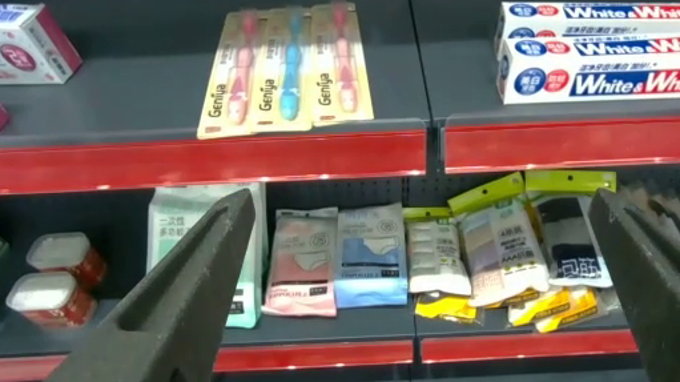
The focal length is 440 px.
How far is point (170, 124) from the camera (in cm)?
37.3
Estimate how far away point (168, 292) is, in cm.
8.8
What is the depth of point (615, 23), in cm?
39.2
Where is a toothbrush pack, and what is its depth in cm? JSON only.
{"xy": [341, 99], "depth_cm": 38.2}
